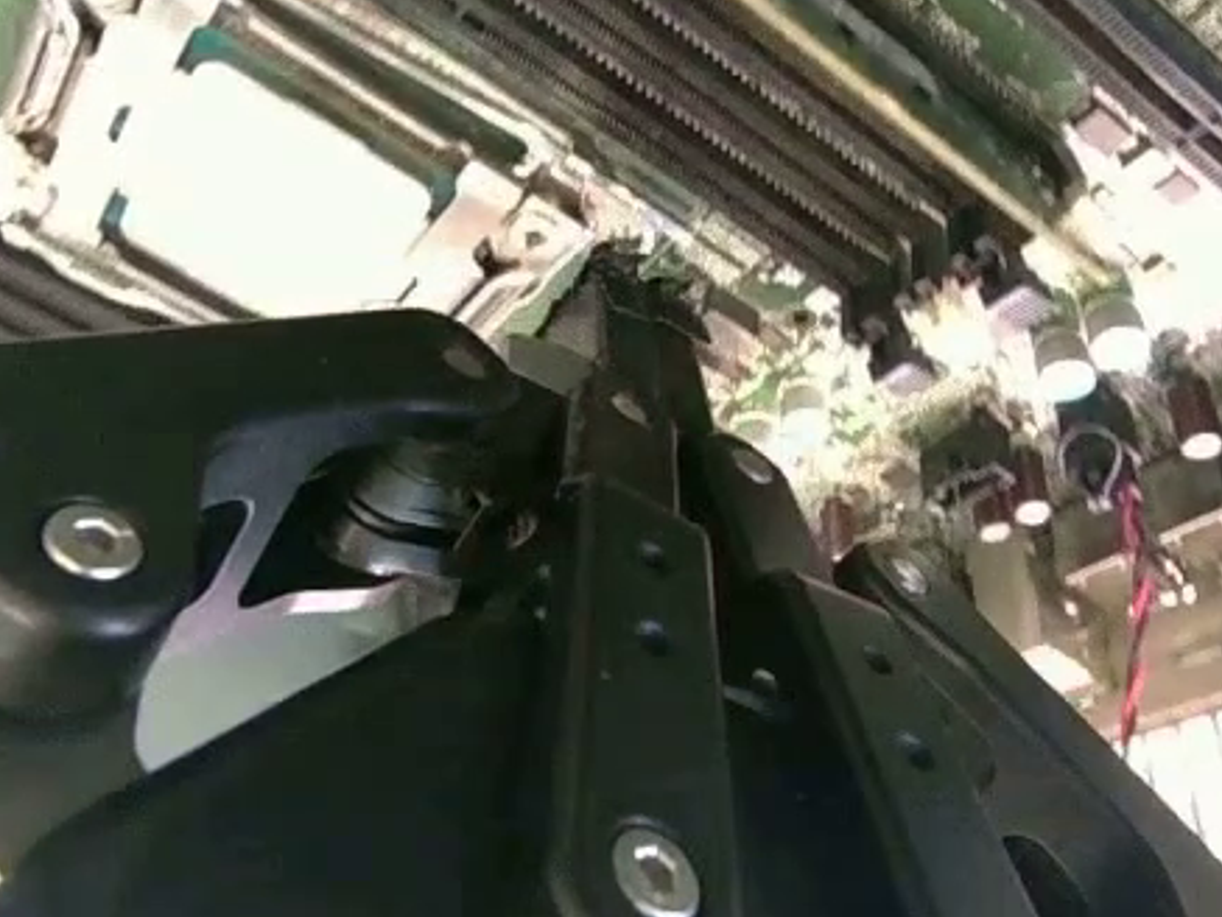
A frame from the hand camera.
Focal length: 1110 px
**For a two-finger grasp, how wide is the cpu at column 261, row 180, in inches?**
1.8in

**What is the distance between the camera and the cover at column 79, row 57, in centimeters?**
15.7cm

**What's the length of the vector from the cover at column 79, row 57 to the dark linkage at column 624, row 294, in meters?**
0.084m

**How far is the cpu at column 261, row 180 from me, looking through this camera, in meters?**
0.165m

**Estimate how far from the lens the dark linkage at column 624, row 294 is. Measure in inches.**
6.2in

